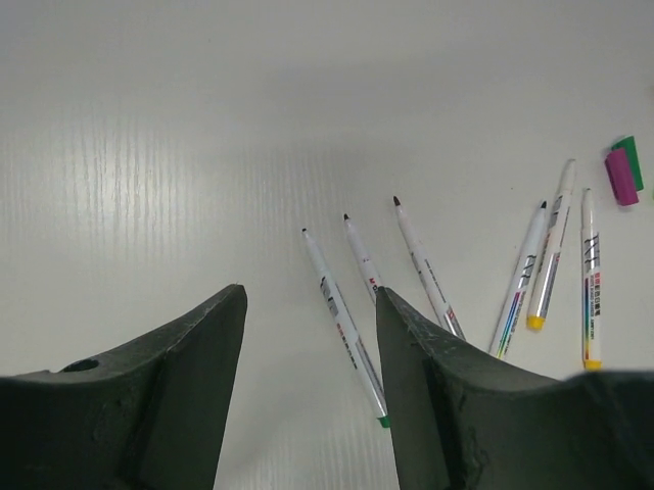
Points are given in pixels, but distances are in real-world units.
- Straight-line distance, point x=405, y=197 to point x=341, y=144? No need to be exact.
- ~5cm
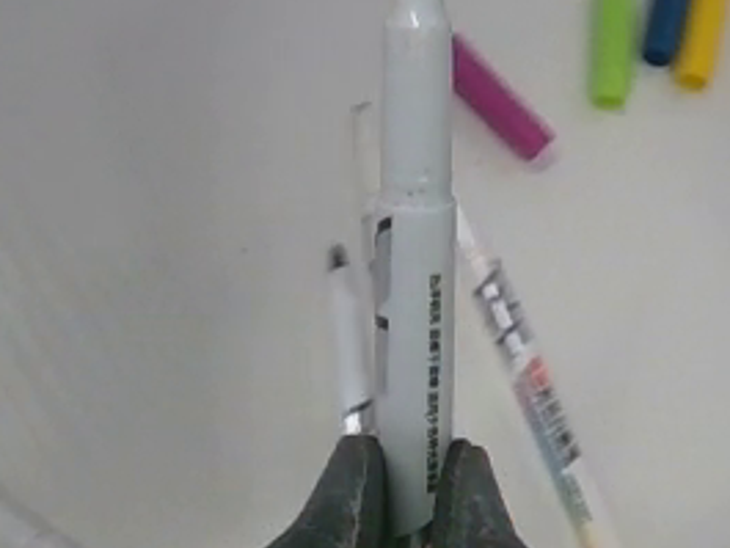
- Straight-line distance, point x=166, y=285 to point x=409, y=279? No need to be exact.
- ~15cm
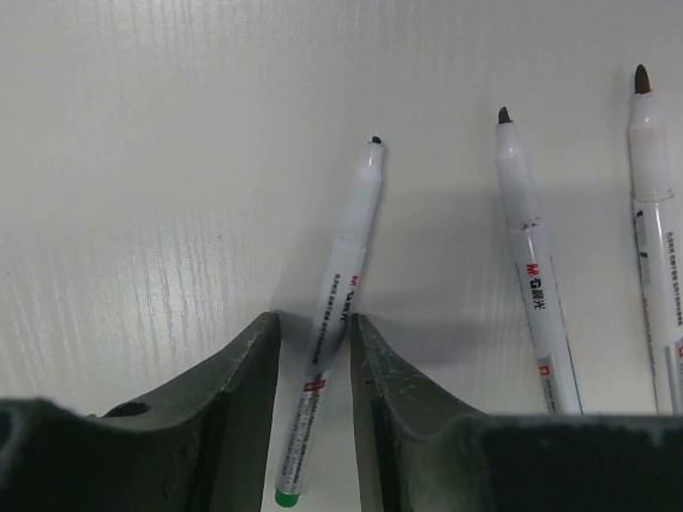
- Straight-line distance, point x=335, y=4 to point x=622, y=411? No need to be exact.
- ~16cm
